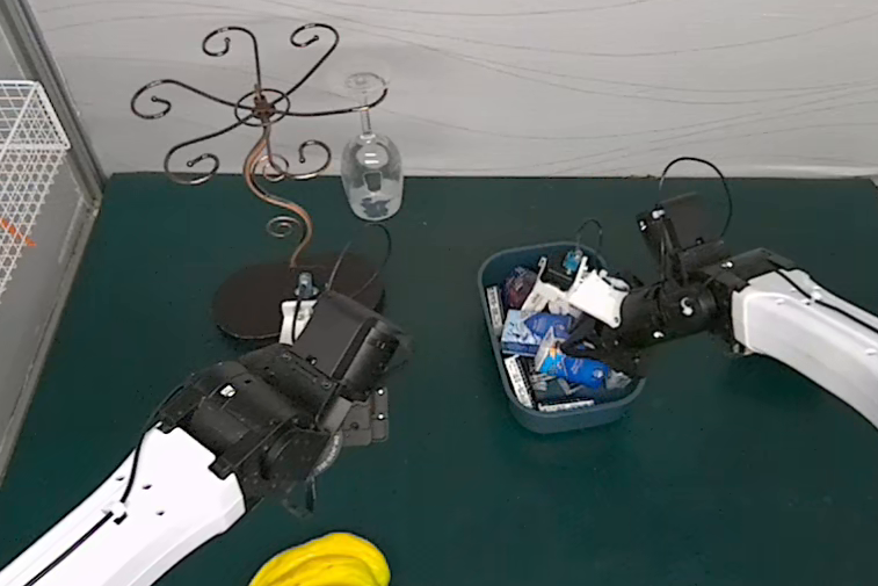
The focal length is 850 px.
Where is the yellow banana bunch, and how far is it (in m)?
(335, 566), 0.822 m
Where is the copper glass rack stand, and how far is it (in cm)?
(268, 109), 86.7 cm
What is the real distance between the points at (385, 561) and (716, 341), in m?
0.396
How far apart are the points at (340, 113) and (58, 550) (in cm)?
50.4
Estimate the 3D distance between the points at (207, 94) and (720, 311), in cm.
55.4
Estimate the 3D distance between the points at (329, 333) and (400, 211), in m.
0.421
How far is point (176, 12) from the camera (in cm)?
103.9
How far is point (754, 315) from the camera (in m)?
0.669
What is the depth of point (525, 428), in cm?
97.3
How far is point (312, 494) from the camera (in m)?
0.665
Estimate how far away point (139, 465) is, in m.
0.487
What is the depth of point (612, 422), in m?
0.973
